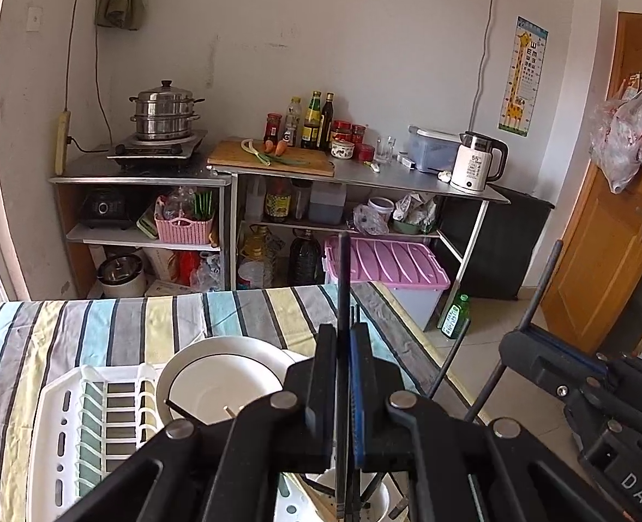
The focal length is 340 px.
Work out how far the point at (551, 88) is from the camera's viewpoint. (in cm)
The camera is 143.5 cm from the point at (551, 88).

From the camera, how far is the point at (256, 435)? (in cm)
Close to 6.9 cm.

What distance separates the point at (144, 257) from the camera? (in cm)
Around 141.8 cm.

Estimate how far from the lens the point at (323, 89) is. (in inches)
I'd say 54.1 in.

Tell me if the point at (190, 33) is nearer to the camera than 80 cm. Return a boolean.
False

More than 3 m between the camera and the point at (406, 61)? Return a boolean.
False

